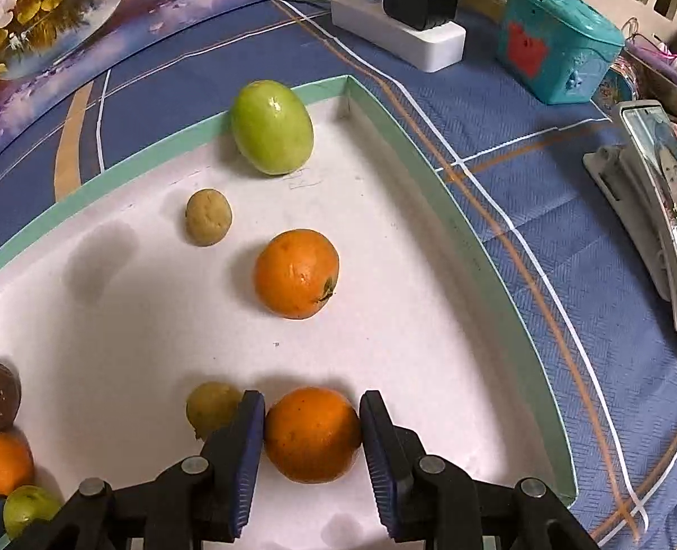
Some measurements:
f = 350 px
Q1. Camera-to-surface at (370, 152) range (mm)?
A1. 181 millimetres

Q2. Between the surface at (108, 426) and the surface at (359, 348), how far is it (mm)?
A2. 129 millimetres

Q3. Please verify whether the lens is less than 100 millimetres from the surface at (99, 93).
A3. no

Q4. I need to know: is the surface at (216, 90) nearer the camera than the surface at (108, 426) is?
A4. no

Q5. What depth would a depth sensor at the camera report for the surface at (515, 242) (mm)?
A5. 161 millimetres

